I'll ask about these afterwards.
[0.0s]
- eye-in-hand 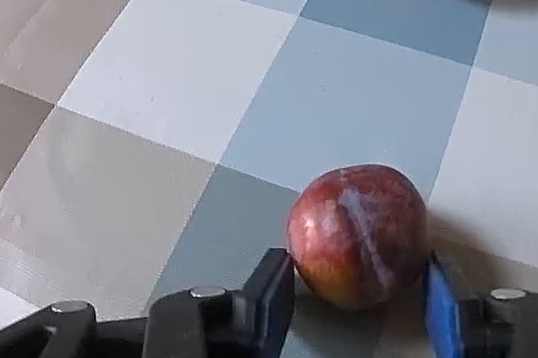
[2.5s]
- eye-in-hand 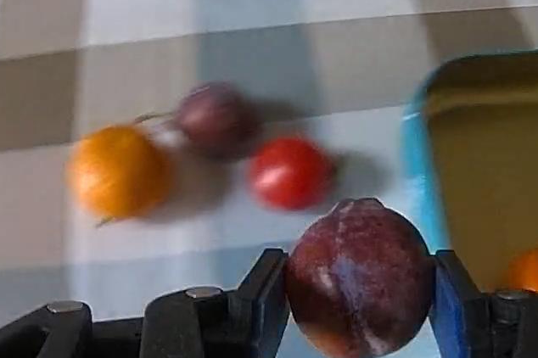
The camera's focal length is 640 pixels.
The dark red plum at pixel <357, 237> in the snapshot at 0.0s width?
Looks like 3.4cm.
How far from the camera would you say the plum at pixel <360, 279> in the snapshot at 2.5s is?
Its depth is about 13.1cm.
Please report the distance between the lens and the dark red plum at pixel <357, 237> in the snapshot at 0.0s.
Looks like 14.2cm.
